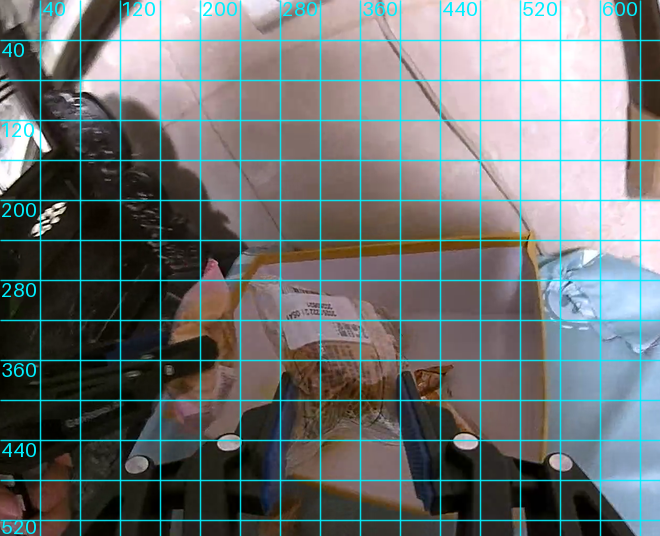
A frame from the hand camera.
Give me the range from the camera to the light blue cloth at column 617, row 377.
21.1 cm
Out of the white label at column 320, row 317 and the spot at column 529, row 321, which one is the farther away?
The spot at column 529, row 321
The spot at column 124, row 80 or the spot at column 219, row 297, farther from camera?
The spot at column 124, row 80
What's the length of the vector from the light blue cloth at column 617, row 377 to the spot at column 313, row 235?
42.8 cm
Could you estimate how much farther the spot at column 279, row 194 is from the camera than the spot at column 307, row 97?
11.6 cm
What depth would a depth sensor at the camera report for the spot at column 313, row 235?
47.3 cm
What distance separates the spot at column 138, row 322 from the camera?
47.3 cm
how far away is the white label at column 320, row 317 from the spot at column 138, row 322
47.8 cm
